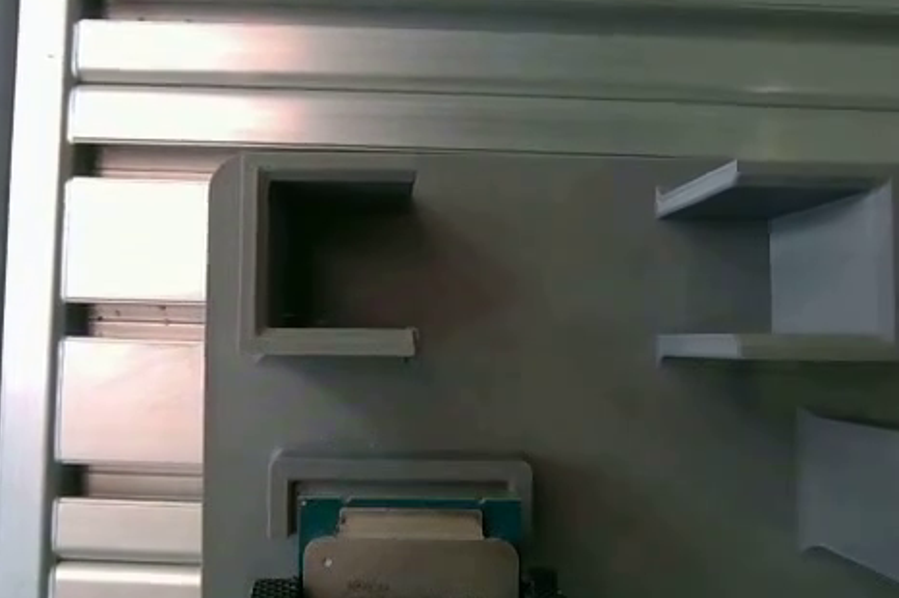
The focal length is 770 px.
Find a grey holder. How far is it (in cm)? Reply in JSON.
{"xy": [836, 226], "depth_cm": 15.8}
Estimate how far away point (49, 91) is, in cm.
19.2
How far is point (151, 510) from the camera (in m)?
0.189
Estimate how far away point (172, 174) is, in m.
0.194
